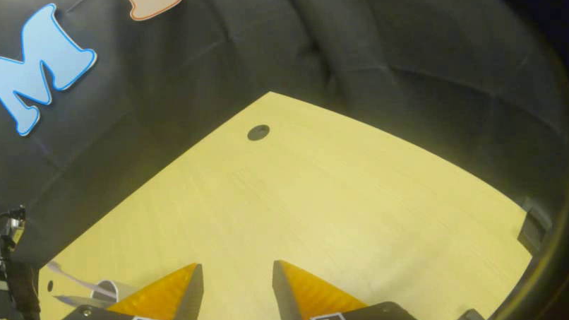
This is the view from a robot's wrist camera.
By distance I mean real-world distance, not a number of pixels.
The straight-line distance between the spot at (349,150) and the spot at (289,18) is 52cm.
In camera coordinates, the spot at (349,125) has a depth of 49cm.
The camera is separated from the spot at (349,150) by 44cm.
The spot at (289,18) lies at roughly 61cm from the camera.
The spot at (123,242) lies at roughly 40cm from the camera.
